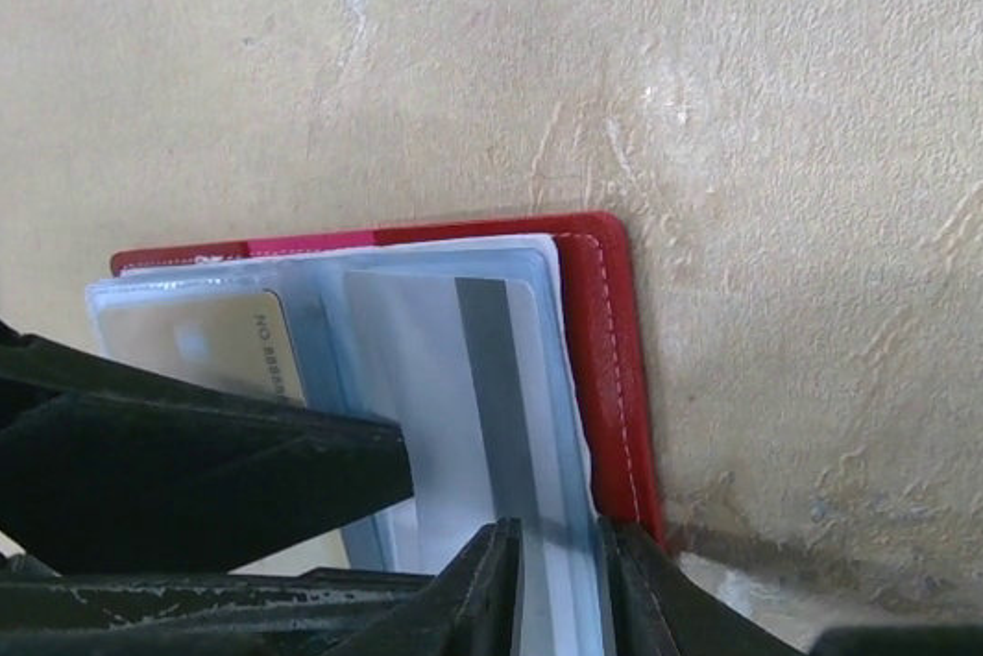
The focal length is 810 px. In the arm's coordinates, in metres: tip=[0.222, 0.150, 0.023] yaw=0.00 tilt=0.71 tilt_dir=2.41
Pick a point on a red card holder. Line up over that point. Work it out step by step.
Red card holder: pixel (588, 233)
Where the gripper would land: (585, 538)
Error right in the picture ≈ 0.000 m
Error up in the picture ≈ 0.058 m
Picture right, in the arm's axes = (cos(yaw), sin(yaw)) = (cos(0.00), sin(0.00)) = (1.000, 0.000)
Picture up, in the arm's axes = (-sin(yaw), cos(yaw)) = (0.000, 1.000)
Move = error right * picture right + error up * picture up = 0.000 * (1.000, 0.000) + 0.058 * (0.000, 1.000) = (0.000, 0.058) m
New position = tip + move = (0.222, 0.150) + (0.000, 0.058) = (0.222, 0.208) m
Distance to move = sqrt(0.000^2 + 0.058^2) = 0.058 m
Already lined up (within 0.02 m)? 0.058 >= 0.02, so no
